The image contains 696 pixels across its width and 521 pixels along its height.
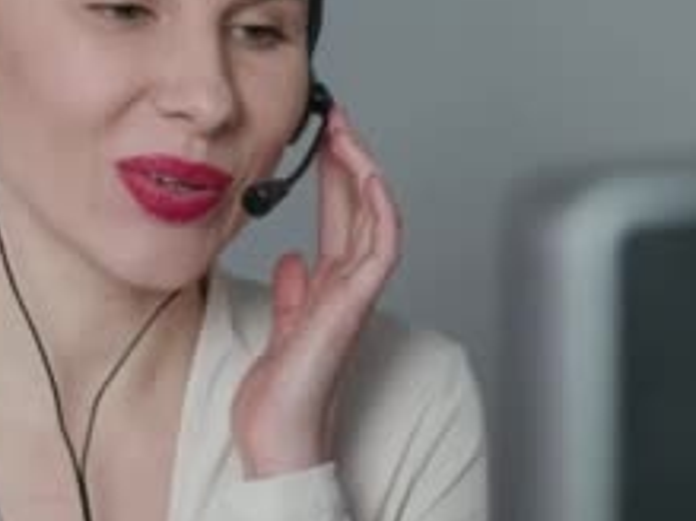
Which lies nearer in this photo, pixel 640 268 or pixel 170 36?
pixel 640 268

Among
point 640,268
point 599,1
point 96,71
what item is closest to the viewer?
point 640,268

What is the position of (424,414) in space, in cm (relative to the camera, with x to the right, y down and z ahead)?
(5, 10, 138)

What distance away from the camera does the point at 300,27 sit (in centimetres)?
128

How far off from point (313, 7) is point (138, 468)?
0.99 ft

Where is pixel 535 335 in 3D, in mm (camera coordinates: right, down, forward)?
(45, 18, 529)

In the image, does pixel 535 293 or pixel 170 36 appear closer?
pixel 535 293

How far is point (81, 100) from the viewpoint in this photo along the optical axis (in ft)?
4.03

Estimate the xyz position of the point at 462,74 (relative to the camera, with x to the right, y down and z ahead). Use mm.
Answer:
(117, -190, 2245)

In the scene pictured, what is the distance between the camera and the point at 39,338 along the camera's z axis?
1.33 metres

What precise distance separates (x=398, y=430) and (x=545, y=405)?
84cm

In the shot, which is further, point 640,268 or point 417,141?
point 417,141

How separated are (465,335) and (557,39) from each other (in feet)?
1.11

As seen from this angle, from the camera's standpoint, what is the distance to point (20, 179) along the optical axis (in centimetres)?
128

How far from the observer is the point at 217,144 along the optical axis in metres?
1.24

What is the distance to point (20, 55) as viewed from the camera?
126 cm

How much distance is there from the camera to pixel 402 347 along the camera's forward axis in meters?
1.41

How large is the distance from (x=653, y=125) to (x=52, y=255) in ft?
2.95

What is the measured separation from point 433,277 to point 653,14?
402 mm

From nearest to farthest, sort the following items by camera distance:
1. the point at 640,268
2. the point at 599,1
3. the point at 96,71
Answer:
the point at 640,268 → the point at 96,71 → the point at 599,1

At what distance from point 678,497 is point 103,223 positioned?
29.2 inches

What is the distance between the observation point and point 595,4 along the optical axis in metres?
2.10

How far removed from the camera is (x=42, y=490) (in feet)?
4.33
